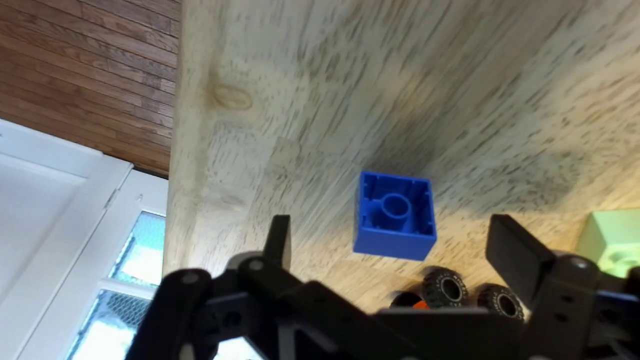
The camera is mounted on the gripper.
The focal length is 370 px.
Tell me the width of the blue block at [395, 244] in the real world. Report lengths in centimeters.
3.1 centimeters

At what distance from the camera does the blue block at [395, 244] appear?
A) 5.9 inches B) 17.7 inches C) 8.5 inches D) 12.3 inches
A

